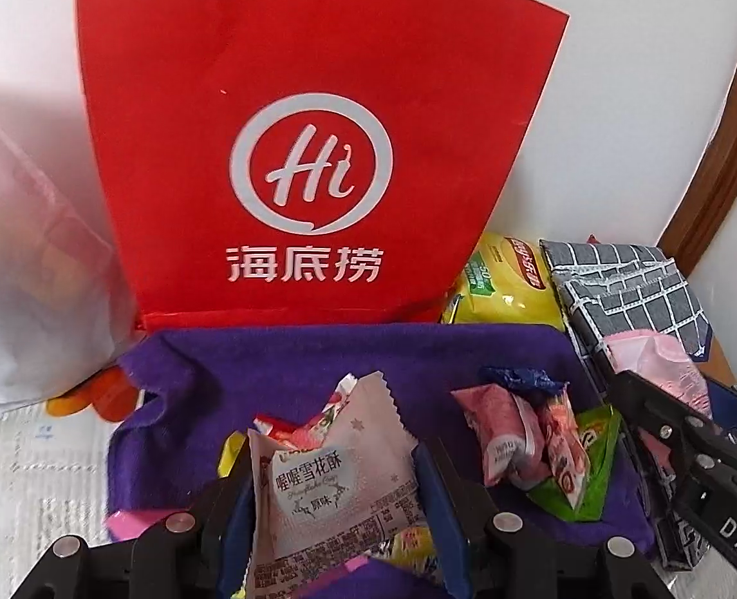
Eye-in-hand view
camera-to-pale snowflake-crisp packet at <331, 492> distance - 3.7 in.
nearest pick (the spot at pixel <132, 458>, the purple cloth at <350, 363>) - The spot at pixel <132, 458>.
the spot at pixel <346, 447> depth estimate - 4.0 in.
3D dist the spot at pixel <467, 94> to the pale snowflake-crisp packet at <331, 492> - 7.3 in.
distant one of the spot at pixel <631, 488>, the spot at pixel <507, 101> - The spot at pixel <631, 488>.
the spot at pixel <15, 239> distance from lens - 6.1 in.
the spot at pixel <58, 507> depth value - 6.7 in.
